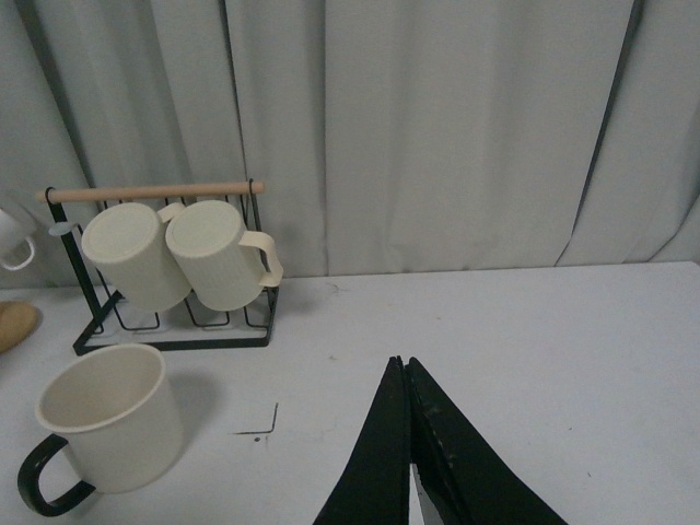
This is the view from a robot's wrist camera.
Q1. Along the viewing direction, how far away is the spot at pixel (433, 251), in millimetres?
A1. about 621 millimetres

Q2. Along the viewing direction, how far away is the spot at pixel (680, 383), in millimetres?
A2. about 445 millimetres

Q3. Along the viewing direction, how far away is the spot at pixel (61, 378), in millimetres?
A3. about 350 millimetres

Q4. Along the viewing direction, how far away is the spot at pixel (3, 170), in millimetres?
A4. about 512 millimetres

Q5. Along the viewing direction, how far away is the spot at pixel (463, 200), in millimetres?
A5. about 565 millimetres

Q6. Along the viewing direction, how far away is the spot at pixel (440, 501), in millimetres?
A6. about 71 millimetres

